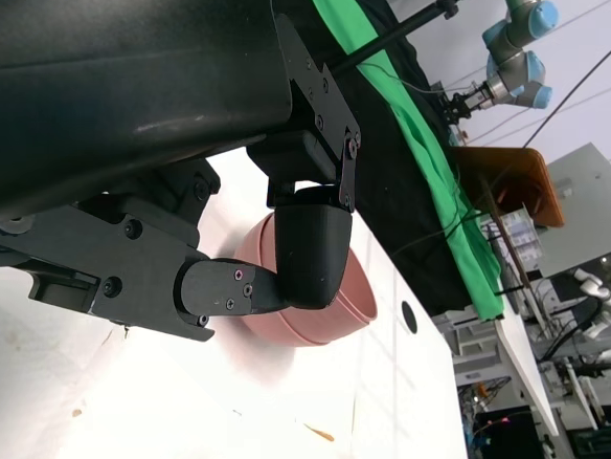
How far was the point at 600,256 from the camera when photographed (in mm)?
1291

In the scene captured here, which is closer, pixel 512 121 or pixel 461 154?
pixel 461 154

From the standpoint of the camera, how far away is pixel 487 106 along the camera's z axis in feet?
4.170

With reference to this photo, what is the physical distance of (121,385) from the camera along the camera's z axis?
0.774 feet

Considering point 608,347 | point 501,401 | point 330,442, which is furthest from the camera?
point 501,401

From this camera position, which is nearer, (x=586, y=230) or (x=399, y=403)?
(x=399, y=403)

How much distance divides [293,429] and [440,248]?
781 mm

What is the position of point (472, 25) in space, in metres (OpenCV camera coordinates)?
(0.626, -0.765, 1.554)

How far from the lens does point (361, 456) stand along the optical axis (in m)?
0.415

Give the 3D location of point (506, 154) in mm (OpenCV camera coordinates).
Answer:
(546, -203, 1128)

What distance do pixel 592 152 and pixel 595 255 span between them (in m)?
0.440

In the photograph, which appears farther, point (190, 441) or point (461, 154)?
point (461, 154)

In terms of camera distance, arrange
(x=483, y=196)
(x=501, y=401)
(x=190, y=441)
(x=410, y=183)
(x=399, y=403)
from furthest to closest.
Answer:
(x=501, y=401)
(x=483, y=196)
(x=410, y=183)
(x=399, y=403)
(x=190, y=441)

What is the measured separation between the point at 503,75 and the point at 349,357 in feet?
3.448

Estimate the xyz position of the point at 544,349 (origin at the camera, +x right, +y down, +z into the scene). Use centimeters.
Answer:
(139.8, 70.2, 242.7)

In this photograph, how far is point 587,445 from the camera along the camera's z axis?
3.280 metres

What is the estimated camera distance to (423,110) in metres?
1.129

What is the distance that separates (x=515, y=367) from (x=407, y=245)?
0.648m

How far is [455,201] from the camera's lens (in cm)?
102.4

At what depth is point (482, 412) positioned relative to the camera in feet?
8.798

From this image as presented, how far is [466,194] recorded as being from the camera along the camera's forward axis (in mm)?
1213

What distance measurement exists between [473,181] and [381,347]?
0.810 m

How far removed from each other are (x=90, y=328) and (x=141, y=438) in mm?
69
